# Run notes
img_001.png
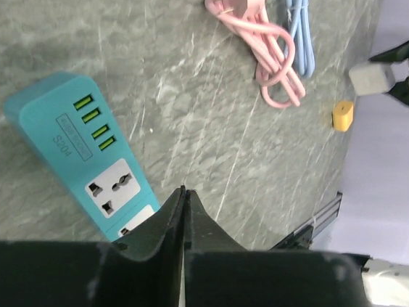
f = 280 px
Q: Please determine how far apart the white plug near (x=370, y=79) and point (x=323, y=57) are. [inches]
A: 4.7in
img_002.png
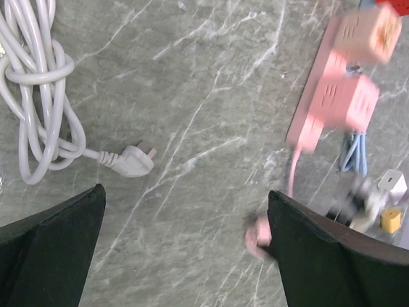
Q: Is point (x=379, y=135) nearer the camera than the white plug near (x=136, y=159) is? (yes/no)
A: no
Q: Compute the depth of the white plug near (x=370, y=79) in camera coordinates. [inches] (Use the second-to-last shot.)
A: 20.1in
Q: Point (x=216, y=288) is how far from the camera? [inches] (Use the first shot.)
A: 1.2in
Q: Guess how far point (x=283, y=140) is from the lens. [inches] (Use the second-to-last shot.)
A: 17.2in
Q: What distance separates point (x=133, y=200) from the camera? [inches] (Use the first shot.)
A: 8.4in
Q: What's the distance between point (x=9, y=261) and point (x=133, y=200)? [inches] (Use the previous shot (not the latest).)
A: 7.3in
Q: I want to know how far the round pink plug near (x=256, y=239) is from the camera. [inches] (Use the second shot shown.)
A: 16.3in
